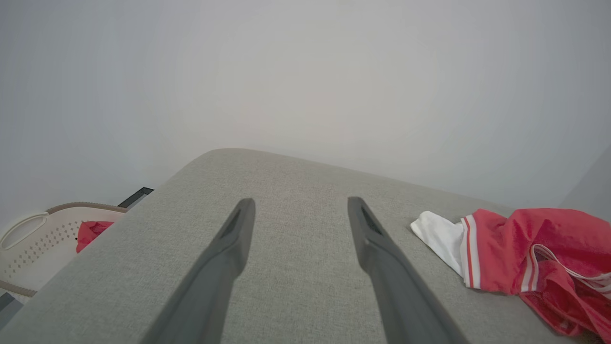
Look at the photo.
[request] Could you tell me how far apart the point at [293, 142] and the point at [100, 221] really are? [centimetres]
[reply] 54.4 cm
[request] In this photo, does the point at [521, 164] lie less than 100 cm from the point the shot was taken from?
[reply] Yes
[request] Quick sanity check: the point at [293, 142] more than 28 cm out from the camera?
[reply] Yes
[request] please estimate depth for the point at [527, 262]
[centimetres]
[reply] 28.0 cm
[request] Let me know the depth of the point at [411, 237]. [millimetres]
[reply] 330 mm
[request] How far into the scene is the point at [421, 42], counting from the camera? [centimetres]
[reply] 52.2 cm
